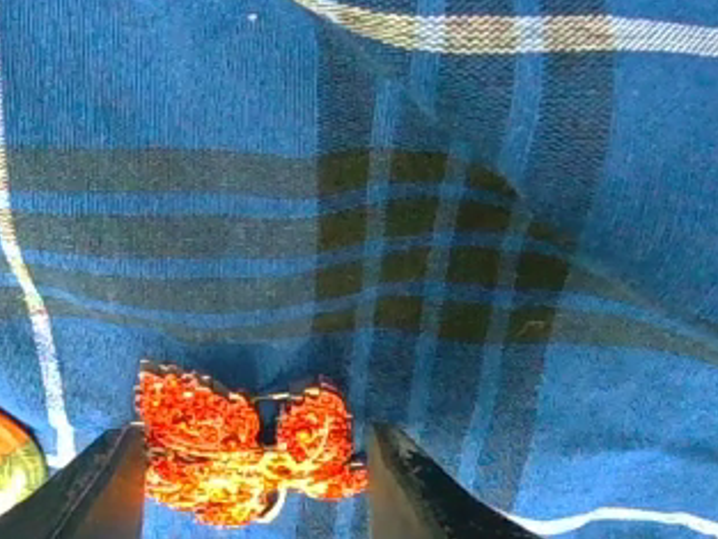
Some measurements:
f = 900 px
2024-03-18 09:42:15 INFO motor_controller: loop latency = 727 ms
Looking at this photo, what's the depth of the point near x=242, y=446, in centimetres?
14.5 cm
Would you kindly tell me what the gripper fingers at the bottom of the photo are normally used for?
They are normally used for grasping and holding objects.
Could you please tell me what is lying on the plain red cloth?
The cloth is actually blue plaid.
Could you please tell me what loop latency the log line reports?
The log line reports a loop latency of 727 ms.
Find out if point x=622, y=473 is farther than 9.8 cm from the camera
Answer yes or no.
yes
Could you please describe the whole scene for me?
A wrinkled blue plaid cloth with dark and white stripes fills most of the view. Near the bottom, a bright orange-red, rough-textured object sits between two dark gripper fingers. Part of a rounded object with orange, yellow and green colouring shows at the left edge.
